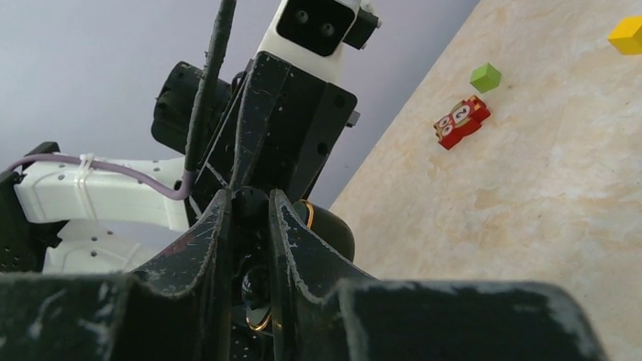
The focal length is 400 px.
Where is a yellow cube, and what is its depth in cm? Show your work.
Location: (630, 39)
Edge pixels: (630, 17), (630, 54)
Apparent size = 54 - 17 = 37 px
True size ≈ 3.3 cm
Depth = focal length · true size / apparent size = 400 · 3.3 / 37 = 35.7 cm
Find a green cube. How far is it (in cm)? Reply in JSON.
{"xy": [484, 78], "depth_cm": 52.5}
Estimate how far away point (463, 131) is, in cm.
51.3
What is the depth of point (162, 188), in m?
0.354
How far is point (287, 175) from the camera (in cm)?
21.3
